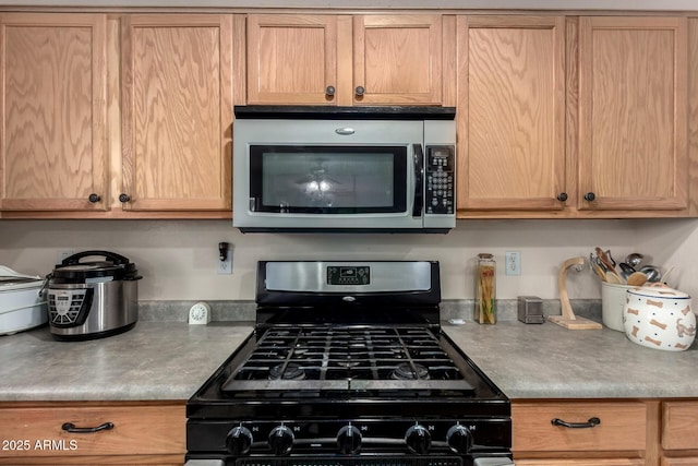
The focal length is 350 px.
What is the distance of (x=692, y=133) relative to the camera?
1.41 m

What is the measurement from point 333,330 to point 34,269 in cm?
149

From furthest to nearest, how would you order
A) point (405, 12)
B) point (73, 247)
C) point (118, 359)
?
point (73, 247), point (405, 12), point (118, 359)

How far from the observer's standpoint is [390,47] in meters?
1.40

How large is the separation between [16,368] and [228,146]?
1010mm

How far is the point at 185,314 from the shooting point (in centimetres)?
169

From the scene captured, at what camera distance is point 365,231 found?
4.56ft

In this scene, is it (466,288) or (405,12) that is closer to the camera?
(405,12)

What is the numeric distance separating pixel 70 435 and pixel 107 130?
1.08 m

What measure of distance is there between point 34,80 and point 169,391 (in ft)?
4.40

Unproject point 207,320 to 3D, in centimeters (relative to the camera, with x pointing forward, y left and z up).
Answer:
(164, 67, -41)

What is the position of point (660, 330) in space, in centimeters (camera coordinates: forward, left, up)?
(125, -112, -35)

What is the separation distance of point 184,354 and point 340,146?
0.95m

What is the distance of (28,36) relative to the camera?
138cm

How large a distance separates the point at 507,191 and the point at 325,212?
0.75 m

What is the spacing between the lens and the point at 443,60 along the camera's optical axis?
1402 millimetres

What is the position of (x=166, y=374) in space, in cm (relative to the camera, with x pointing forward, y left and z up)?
(106, 56, -43)

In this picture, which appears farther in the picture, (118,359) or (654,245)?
(654,245)

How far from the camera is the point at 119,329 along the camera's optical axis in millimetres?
1453

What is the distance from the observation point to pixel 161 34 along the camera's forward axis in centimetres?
139

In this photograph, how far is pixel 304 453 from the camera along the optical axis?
0.92m

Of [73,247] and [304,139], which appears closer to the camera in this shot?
[304,139]

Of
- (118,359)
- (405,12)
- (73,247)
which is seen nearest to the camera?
(118,359)
